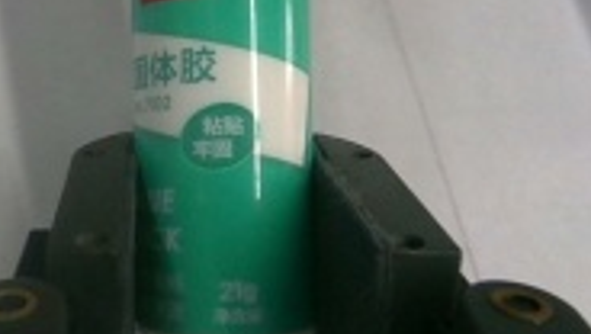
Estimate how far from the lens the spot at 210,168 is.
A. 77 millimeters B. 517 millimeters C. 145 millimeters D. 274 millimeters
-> A
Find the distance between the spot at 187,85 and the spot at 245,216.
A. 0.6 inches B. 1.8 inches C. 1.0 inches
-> A
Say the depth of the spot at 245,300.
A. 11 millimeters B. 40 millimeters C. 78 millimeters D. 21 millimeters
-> C
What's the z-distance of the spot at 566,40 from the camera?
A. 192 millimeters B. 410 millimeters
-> A
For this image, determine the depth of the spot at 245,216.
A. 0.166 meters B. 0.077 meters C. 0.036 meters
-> B
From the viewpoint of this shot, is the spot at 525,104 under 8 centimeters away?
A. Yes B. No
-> B
